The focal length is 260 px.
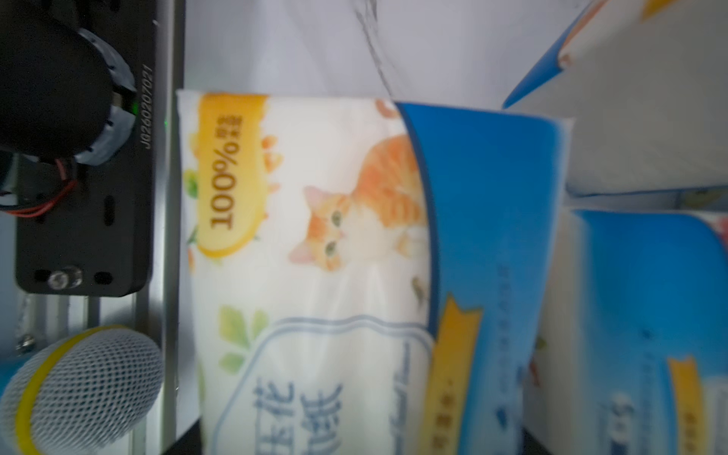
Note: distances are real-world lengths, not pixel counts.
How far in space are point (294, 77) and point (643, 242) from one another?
15.7cm

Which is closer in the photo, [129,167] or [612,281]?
[612,281]

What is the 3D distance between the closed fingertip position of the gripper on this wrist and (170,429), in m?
0.134

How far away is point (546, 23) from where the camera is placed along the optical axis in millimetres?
139

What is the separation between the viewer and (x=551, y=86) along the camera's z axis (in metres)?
0.107

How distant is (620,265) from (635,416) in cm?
3.9

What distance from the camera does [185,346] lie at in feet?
0.473

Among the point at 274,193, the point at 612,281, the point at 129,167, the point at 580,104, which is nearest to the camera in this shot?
the point at 274,193

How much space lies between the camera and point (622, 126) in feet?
0.297

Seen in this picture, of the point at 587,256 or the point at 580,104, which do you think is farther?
the point at 580,104

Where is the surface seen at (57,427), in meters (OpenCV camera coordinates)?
(-0.118, 0.078, 0.101)

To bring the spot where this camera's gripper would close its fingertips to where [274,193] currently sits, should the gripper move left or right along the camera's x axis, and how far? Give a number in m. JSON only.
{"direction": "left", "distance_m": 0.017}

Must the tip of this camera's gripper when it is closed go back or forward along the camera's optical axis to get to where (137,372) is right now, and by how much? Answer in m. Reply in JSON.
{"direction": "forward", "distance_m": 0.024}

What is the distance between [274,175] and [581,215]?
0.088 meters

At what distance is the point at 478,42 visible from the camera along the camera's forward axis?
140mm

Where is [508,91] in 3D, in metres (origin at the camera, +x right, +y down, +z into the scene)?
(0.084, -0.065, 0.140)

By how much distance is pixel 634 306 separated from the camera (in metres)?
0.071

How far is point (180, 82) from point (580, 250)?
0.196 m

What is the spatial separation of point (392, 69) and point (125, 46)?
0.139m

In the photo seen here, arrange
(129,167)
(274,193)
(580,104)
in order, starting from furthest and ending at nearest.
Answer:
1. (129,167)
2. (580,104)
3. (274,193)

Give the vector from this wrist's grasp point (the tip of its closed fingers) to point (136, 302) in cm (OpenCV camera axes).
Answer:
(-12.7, -0.6, 5.1)

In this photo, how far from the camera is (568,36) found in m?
0.101

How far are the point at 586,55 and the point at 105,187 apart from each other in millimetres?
224

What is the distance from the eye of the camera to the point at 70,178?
13.5 cm

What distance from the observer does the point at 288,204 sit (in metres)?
0.052

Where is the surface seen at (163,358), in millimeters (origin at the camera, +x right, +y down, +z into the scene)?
(-110, 75, 146)

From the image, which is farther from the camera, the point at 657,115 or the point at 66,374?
the point at 66,374
